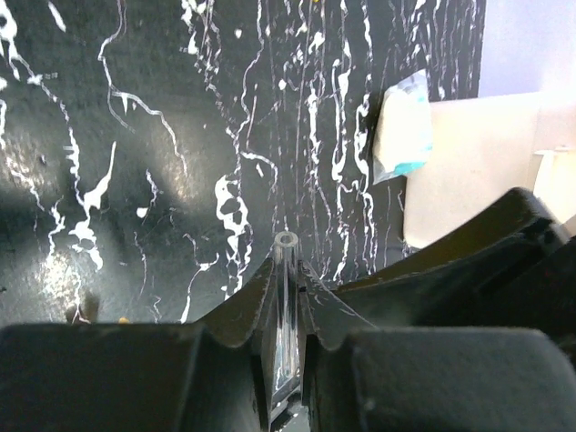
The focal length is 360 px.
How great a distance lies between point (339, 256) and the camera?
1.174ft

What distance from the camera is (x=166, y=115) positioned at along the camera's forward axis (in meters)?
0.20

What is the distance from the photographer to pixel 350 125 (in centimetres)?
33.5

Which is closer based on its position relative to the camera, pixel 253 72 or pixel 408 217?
pixel 253 72

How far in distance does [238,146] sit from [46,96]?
4.38 inches

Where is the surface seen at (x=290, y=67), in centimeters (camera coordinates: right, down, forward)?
(0.2, -11.0, 26.3)

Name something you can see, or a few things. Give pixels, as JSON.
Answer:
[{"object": "thin clear tube", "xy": [288, 256]}]

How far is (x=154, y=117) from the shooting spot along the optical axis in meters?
0.19

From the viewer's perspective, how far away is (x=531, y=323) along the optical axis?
0.469ft

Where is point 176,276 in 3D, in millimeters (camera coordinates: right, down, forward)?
(-68, 38, 219)

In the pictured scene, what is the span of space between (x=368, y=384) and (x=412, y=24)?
0.44 meters

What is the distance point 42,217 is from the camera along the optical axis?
160 mm

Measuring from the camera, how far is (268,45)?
0.799 ft

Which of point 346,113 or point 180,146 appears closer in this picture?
point 180,146

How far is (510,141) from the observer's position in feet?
1.17

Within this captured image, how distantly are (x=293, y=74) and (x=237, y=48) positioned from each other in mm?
54

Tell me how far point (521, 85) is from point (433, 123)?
34.9 centimetres
